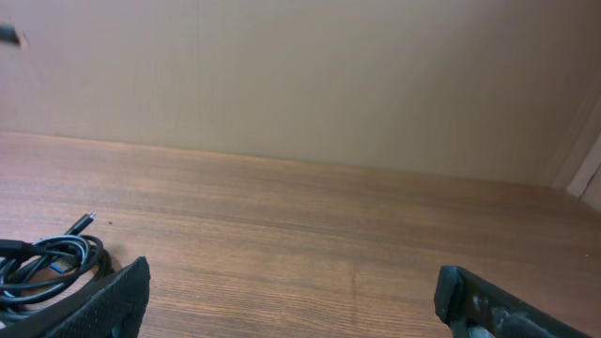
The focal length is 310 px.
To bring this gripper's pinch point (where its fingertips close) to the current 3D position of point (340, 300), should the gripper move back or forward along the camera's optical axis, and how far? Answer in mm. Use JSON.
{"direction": "forward", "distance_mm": 224}

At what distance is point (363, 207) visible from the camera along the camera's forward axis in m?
0.491

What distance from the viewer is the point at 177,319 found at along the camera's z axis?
0.282 meters

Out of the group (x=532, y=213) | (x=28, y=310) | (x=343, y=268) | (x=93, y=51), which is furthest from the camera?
(x=93, y=51)

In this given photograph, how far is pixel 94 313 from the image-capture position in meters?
0.070

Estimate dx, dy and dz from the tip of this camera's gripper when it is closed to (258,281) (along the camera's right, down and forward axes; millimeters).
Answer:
(-42, 89, 239)

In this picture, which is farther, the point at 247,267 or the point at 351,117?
the point at 351,117

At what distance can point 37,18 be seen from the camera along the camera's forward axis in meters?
0.552

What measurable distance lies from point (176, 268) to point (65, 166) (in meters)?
0.350

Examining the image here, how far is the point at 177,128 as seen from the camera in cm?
62.8

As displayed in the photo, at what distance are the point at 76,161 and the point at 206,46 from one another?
1.036 ft

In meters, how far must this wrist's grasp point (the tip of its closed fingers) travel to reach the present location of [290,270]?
0.270

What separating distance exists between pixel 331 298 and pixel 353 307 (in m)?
0.025

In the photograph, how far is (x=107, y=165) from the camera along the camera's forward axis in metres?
0.545

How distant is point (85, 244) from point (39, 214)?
15.9 centimetres

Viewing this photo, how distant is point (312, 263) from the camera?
1.201 feet

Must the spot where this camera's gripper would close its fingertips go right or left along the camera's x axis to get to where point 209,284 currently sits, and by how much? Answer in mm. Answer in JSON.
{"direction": "left", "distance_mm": 93}

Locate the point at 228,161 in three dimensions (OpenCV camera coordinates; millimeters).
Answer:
(-136, -13, 601)

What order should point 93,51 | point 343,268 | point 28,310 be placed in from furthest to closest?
point 93,51 → point 343,268 → point 28,310

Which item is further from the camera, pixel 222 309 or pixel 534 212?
pixel 534 212

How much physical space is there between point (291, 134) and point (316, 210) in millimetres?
205

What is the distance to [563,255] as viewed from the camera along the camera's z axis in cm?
42.3

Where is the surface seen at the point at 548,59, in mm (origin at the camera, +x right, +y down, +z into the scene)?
(447, -193, 535)

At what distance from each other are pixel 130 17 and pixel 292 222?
18.39 inches

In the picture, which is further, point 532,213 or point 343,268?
point 532,213

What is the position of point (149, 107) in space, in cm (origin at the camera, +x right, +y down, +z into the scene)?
(-29.9, -12.3, 61.3)

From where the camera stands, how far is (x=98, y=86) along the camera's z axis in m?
0.601
